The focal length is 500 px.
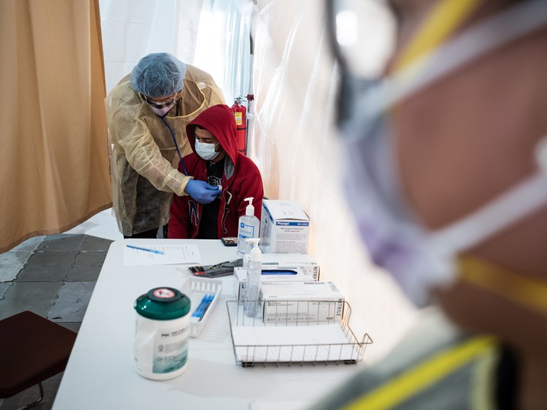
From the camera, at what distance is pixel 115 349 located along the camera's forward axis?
4.31 ft

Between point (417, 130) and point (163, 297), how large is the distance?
91 cm

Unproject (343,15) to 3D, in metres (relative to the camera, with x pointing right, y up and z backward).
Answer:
(0.07, 0.18, -0.47)

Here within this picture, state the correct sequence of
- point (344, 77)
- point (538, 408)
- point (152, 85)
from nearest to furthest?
point (538, 408)
point (344, 77)
point (152, 85)

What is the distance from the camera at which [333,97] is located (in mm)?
1479

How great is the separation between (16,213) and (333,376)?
2.13 meters

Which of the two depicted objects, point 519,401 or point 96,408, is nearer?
point 519,401

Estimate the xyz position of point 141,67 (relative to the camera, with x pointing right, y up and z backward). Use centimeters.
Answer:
(-73, 76, -280)

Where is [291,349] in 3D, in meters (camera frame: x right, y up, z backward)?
(0.05, -0.38, -1.29)

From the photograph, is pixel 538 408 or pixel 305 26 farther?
pixel 305 26

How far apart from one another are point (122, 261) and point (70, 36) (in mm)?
1661

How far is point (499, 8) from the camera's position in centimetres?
30

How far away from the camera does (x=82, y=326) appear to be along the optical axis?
1.44 metres

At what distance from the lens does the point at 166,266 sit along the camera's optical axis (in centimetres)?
186

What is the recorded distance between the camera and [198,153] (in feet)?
8.26

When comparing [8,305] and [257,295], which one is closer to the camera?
[257,295]

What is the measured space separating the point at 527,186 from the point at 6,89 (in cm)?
265

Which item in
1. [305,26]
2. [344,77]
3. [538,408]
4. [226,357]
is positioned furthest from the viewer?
[305,26]

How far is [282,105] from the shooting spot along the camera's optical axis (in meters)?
2.49

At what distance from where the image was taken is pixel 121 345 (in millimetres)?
1332

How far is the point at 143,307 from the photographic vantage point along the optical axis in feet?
3.72

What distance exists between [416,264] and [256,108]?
9.71ft

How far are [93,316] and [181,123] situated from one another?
1759mm
